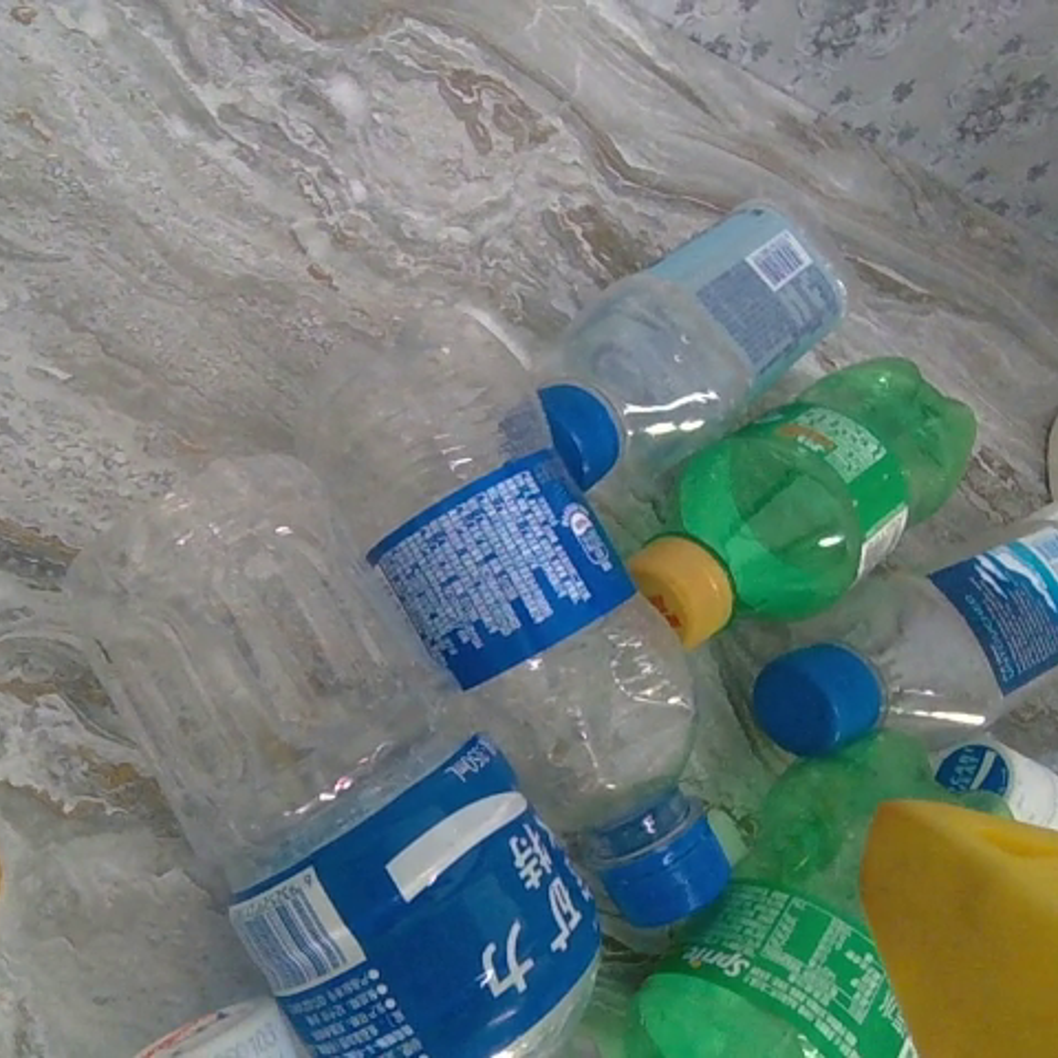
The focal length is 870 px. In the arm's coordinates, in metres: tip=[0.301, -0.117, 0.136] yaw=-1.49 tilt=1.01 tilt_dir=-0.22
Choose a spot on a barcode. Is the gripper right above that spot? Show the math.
Barcode: at (292, 926)
Going straight down, the gripper lands at: (233, 912)
Offset right in the image ≈ 0.009 m
Offset up in the image ≈ -0.003 m
Image right, in the arm's axes = (cos(yaw), sin(yaw)) = (cos(-1.49), sin(-1.49)) = (0.081, -0.997)
Image up, in the arm's axes = (-sin(yaw), cos(yaw)) = (0.997, 0.081)
Move = offset right * image right + offset up * image up = 0.009 * (0.081, -0.997) + (-0.003) * (0.997, 0.081) = (-0.002, -0.009) m
Goal = tip + move = (0.301, -0.117) + (-0.002, -0.009) = (0.299, -0.126) m
Distance to move = sqrt((-0.002)^2 + (-0.009)^2) = 0.009 m
Lined up (within 0.02 m)? 0.009 < 0.02, so yes
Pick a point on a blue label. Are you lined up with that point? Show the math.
Blue label: at (501, 571)
Going straight down, the gripper lands at: (233, 912)
Offset right in the image ≈ 0.050 m
Offset up in the image ≈ 0.072 m
Image right, in the arm's axes = (cos(yaw), sin(yaw)) = (cos(-1.49), sin(-1.49)) = (0.081, -0.997)
Image up, in the arm's axes = (-sin(yaw), cos(yaw)) = (0.997, 0.081)
Move = offset right * image right + offset up * image up = 0.050 * (0.081, -0.997) + 0.072 * (0.997, 0.081) = (0.076, -0.044) m
Goal = tip + move = (0.301, -0.117) + (0.076, -0.044) = (0.377, -0.161) m
Distance to move = sqrt(0.076^2 + (-0.044)^2) = 0.088 m
Lined up (within 0.02 m)? 0.088 >= 0.02, so no
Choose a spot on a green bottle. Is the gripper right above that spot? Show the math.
Green bottle: at (805, 497)
Going straight down, the gripper lands at: (233, 912)
Offset right in the image ≈ 0.147 m
Offset up in the image ≈ 0.113 m
Image right, in the arm's axes = (cos(yaw), sin(yaw)) = (cos(-1.49), sin(-1.49)) = (0.081, -0.997)
Image up, in the arm's axes = (-sin(yaw), cos(yaw)) = (0.997, 0.081)
Move = offset right * image right + offset up * image up = 0.147 * (0.081, -0.997) + 0.113 * (0.997, 0.081) = (0.125, -0.137) m
Goal = tip + move = (0.301, -0.117) + (0.125, -0.137) = (0.426, -0.254) m
Distance to move = sqrt(0.125^2 + (-0.137)^2) = 0.185 m
Lined up (within 0.02 m)? 0.185 >= 0.02, so no
